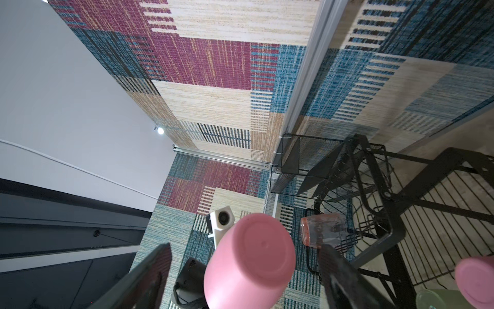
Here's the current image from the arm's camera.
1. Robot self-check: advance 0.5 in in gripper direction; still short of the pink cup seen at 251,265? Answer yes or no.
yes
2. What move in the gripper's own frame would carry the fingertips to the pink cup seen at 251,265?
Move the gripper 0.3 in right, 2.2 in down and 1.1 in forward.
